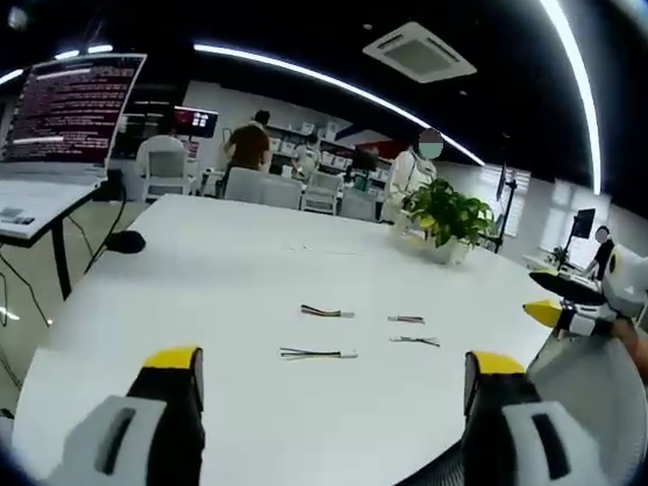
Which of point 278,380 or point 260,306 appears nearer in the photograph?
point 278,380

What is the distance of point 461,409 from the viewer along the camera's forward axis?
0.700 feet

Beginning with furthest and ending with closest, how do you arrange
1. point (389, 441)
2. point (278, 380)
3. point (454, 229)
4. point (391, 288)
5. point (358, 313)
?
point (454, 229) > point (391, 288) > point (358, 313) > point (278, 380) > point (389, 441)

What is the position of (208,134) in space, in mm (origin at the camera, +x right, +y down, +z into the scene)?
(-1610, -1479, 2891)

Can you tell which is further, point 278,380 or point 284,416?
point 278,380

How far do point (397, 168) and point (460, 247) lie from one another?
1.027 meters

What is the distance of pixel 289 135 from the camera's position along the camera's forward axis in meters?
5.307

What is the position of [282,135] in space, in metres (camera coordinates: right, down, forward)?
(-0.994, -2.471, 5.251)

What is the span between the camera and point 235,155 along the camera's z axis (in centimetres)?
227.6

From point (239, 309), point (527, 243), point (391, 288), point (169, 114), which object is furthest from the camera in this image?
point (527, 243)

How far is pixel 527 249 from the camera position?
389.7cm

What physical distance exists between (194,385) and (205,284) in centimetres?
33.9

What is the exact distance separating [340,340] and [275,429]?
178 mm

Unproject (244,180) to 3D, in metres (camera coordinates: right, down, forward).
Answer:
(-0.475, -0.367, 1.385)

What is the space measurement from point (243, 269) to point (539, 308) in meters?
0.490

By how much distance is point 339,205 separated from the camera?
351.2cm

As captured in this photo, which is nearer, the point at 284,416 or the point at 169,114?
the point at 284,416

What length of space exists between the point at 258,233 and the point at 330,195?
2.772 meters

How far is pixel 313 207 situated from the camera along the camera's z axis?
3.397 metres

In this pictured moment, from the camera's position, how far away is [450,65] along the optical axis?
1963mm

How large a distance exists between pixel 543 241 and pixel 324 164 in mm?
5200

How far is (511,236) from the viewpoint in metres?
4.355

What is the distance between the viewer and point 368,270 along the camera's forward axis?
0.645 meters
